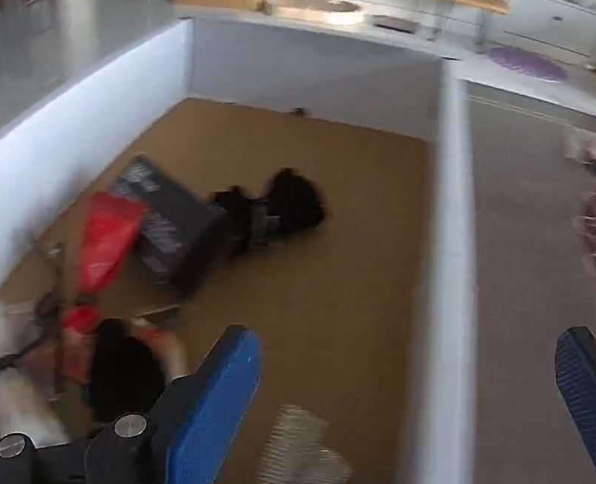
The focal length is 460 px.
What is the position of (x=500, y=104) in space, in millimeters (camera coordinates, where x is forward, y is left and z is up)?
(559, -268, 186)

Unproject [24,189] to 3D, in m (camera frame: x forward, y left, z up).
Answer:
(0.290, 0.201, 0.033)

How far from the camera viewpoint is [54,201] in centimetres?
32.9

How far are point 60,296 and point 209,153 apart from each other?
0.201 m

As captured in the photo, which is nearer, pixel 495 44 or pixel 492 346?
pixel 492 346

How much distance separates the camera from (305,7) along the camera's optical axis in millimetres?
2438

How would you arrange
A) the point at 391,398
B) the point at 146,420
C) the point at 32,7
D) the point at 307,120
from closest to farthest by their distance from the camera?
the point at 146,420
the point at 391,398
the point at 307,120
the point at 32,7

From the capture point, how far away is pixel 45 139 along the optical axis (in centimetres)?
30.2

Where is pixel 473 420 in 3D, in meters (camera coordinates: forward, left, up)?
(0.236, -0.095, -0.104)

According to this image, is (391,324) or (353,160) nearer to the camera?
(391,324)

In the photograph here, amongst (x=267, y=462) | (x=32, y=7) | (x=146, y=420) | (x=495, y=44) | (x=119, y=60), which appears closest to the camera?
(x=146, y=420)

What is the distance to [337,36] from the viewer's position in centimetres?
43.1

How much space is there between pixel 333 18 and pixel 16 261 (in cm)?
243.5

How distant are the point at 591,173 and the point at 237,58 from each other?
0.424 m

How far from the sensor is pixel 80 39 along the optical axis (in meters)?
2.225

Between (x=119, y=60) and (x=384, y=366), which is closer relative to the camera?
(x=384, y=366)

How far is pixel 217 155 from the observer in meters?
0.422

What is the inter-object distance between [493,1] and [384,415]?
259.4 centimetres

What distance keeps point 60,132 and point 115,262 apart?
0.403 ft

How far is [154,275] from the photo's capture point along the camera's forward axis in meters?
0.294

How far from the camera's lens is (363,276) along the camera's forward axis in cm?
31.7

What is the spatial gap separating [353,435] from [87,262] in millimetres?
186

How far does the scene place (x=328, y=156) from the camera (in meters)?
0.432
